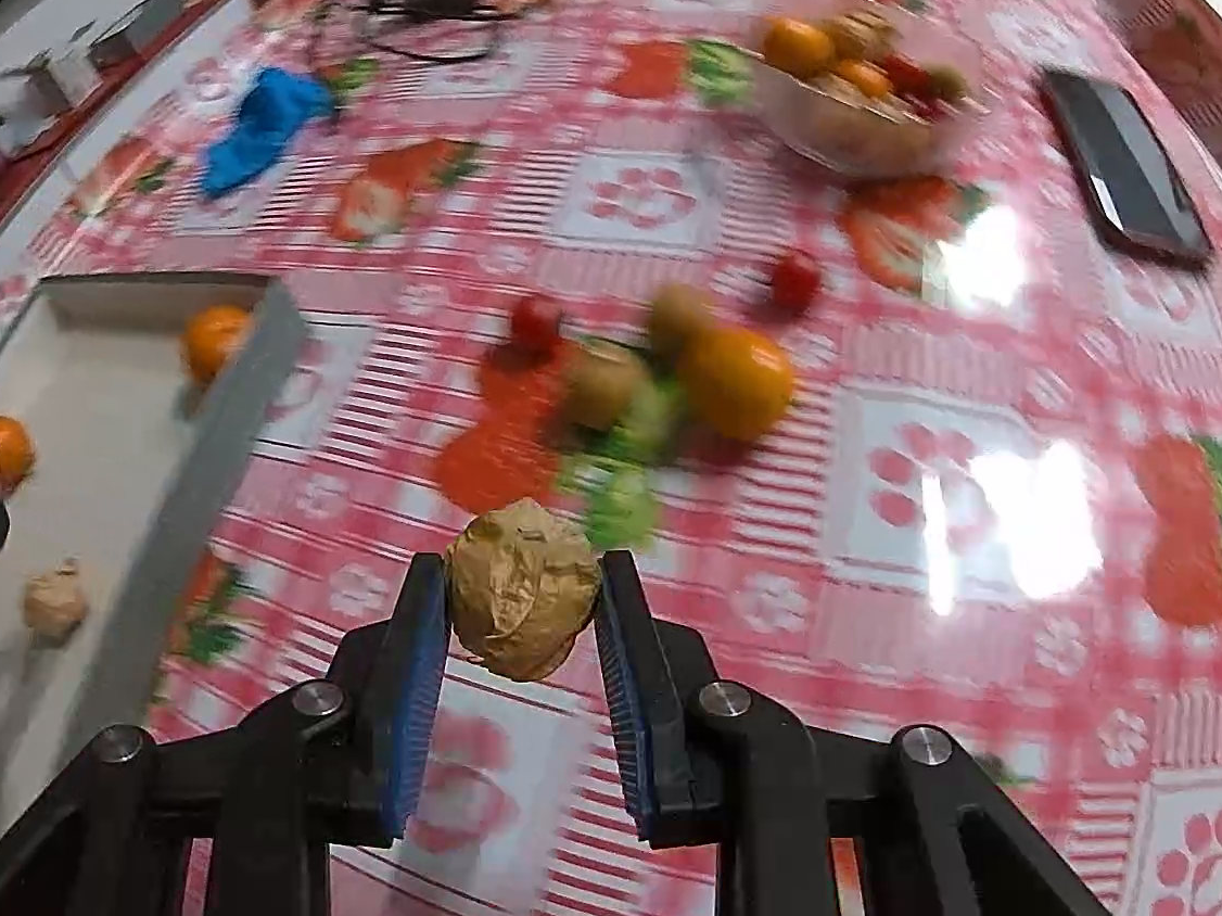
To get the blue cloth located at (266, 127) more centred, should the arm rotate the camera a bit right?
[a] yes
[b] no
b
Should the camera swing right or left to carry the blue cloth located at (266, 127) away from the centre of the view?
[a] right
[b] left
a
